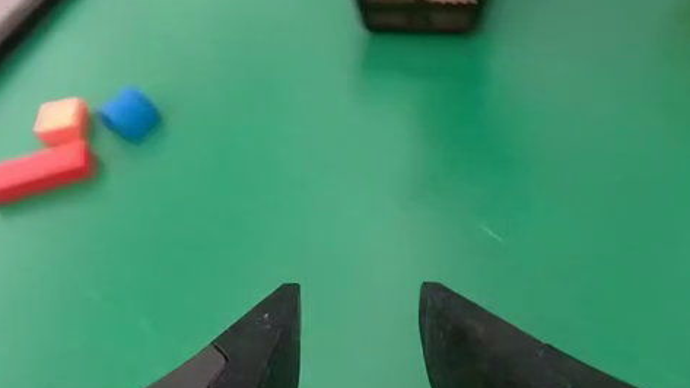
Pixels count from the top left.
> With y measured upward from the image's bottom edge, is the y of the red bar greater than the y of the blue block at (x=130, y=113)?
No
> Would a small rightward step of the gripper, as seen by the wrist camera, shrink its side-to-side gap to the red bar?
No
